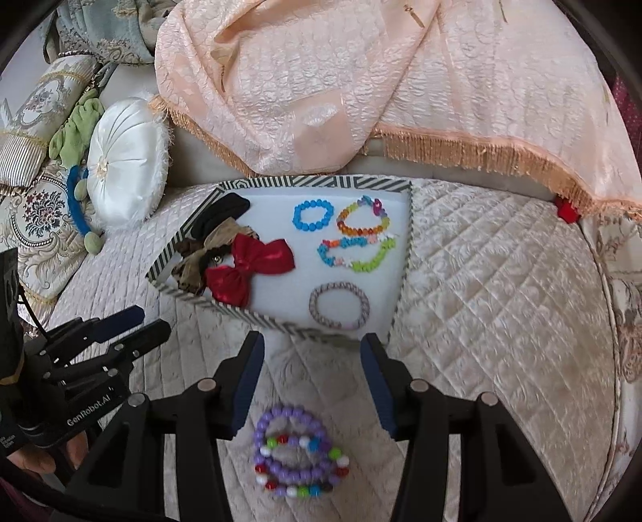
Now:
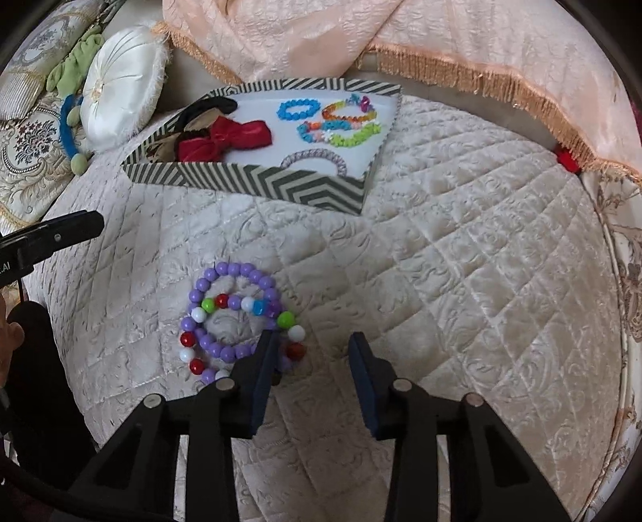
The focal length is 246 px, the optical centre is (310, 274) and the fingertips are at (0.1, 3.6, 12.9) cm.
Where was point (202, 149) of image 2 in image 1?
[229, 278]
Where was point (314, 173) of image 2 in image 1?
[345, 335]
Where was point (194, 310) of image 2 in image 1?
[261, 447]
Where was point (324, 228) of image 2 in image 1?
[356, 370]
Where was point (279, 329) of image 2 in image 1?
[330, 460]
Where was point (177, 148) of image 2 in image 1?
[202, 272]
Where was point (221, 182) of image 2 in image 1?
[256, 321]
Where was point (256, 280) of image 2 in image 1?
[307, 423]
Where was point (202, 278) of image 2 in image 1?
[261, 419]
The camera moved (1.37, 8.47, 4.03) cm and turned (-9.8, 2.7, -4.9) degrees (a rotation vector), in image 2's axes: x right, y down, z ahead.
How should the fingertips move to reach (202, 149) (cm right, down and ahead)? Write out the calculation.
In image 1: (229, 278)
Lens distortion: too large to triangulate
Estimated depth ≈ 21.7 cm
Right of the camera ≈ -11.3 cm
Down from the camera ≈ -13.2 cm
Offset = (right, down, depth) − fingertips = (-11.3, -13.2, 21.7) − (0.1, 3.6, 12.9) = (-11.4, -16.8, 8.8) cm
Would closing now pinch that exact spot? no
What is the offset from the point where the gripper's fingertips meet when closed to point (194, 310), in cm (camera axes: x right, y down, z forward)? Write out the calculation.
In image 1: (261, 447)
Lens distortion: too large to triangulate
Estimated depth ≈ 13.6 cm
Right of the camera ≈ -7.0 cm
Down from the camera ≈ 2.2 cm
Offset = (right, down, depth) − fingertips = (-7.0, 2.2, 13.6) − (0.1, 3.6, 12.9) = (-7.1, -1.4, 0.7) cm
Would closing now pinch that exact spot? no
